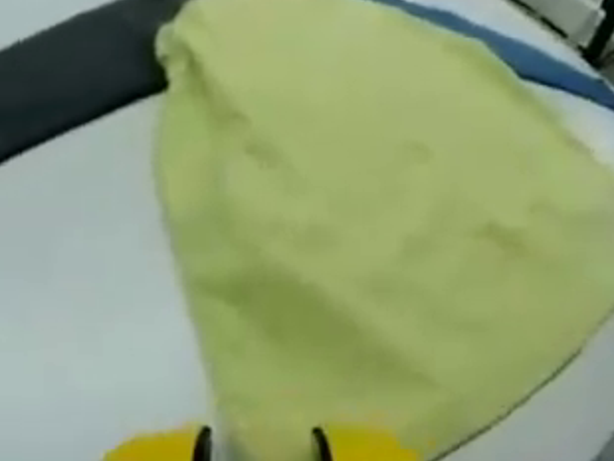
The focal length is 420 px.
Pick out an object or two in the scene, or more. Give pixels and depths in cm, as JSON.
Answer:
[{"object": "yellow garment", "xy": [381, 200], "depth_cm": 20.1}]

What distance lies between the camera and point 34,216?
6.18 inches

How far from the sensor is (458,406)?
0.472 feet

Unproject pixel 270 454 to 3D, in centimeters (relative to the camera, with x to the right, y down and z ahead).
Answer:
(-1.1, 7.3, 12.4)

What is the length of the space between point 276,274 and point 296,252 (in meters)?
0.013

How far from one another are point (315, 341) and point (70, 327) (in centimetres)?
9.1

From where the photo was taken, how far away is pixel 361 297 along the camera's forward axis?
0.165m

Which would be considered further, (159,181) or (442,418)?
(159,181)

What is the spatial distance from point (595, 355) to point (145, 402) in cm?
21.5

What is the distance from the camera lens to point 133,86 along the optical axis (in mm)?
225

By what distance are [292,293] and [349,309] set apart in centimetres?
2.3

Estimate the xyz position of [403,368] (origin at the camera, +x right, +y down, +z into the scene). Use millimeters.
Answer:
(37, 51, 149)

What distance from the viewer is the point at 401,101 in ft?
0.866

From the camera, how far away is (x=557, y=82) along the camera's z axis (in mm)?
401

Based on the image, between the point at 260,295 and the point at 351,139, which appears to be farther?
the point at 351,139

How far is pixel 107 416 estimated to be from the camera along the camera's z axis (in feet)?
0.389

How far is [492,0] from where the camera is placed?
590 mm

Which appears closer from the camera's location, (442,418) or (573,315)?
(442,418)
